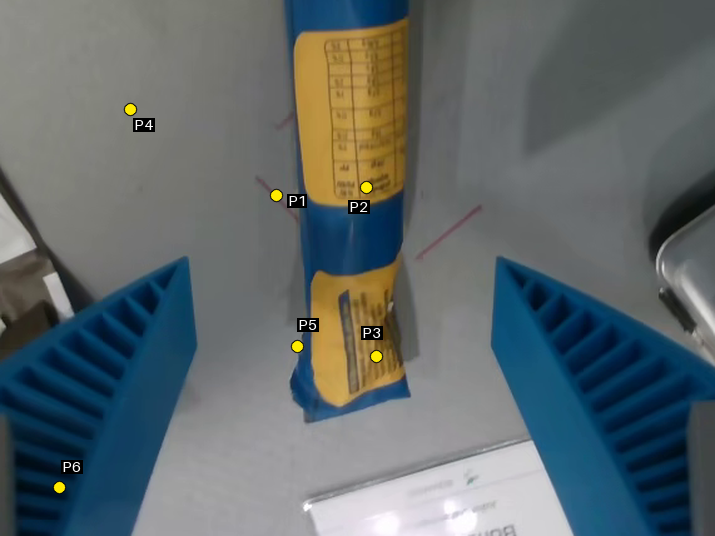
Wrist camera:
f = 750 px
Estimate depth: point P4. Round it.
24 cm
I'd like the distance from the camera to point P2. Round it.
22 cm
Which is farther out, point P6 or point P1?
point P1
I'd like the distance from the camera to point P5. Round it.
27 cm
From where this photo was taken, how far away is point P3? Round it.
24 cm
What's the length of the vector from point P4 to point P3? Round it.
11 cm
